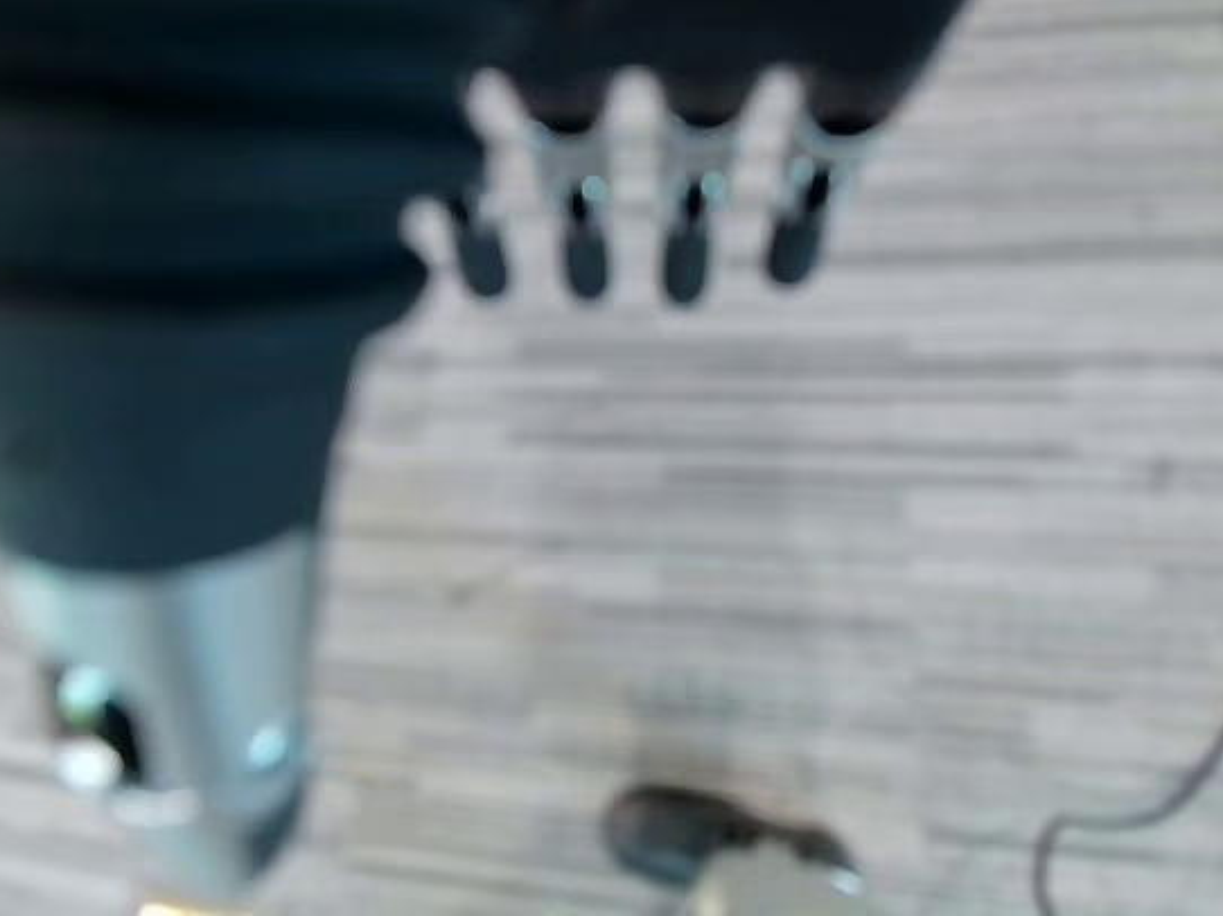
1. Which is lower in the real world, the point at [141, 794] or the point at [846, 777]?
The point at [846, 777]
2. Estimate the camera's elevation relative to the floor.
About 61.8 cm
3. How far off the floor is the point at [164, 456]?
About 56.0 cm
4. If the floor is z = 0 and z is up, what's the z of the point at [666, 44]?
About 55.1 cm
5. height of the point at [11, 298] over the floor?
About 57.5 cm
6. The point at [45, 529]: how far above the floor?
About 55.9 cm
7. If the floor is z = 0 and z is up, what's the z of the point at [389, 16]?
About 57.7 cm
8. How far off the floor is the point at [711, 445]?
About 0.0 cm
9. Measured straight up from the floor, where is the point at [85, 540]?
About 55.7 cm
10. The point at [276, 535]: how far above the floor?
About 54.6 cm
